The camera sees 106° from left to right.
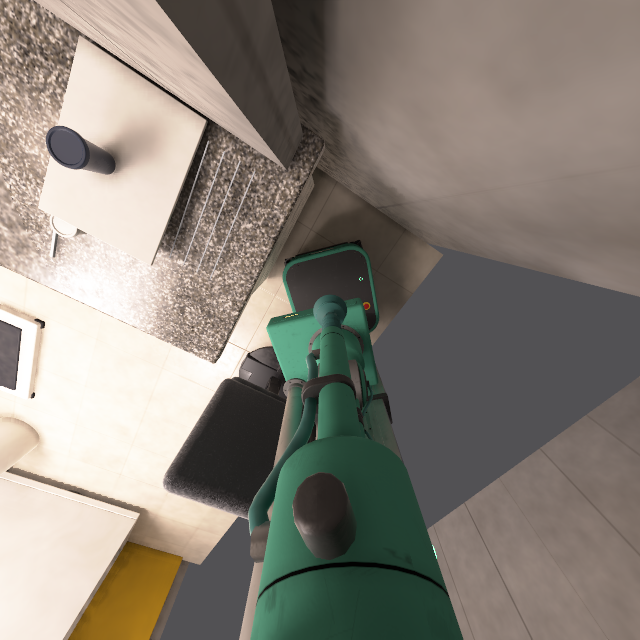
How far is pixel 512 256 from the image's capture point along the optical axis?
733 mm

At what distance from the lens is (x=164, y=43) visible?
0.611ft

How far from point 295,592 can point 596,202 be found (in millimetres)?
511

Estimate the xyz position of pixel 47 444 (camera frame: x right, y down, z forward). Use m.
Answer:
(-2.572, 1.175, 2.244)

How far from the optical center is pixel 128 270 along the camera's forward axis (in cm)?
66.9

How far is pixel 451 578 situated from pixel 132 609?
3.324 meters

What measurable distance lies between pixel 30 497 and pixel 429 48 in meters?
4.021

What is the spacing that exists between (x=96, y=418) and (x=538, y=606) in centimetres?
381.4

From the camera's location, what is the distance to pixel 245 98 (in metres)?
0.245

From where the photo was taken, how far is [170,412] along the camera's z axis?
2.068 metres

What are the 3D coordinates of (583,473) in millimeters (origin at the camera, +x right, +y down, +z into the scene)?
(2079, 1211, 1876)

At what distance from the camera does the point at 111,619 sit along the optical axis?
7.932 feet

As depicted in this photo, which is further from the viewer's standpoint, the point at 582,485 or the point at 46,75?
the point at 582,485

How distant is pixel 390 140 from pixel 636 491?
2.772 metres

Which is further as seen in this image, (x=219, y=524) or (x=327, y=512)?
(x=219, y=524)

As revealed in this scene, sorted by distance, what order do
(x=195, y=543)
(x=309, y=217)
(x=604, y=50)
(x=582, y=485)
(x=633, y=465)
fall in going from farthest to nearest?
(x=195, y=543)
(x=582, y=485)
(x=633, y=465)
(x=309, y=217)
(x=604, y=50)

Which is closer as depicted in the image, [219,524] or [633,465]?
[633,465]

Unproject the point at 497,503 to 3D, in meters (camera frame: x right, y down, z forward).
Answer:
(1.693, 1.750, 2.268)

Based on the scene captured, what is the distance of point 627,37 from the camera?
6.41 inches

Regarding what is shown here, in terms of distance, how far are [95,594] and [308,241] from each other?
13.705 ft

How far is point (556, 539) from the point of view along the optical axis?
6.015ft

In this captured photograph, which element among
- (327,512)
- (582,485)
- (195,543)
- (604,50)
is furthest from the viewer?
(195,543)

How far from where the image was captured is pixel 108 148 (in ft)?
1.712
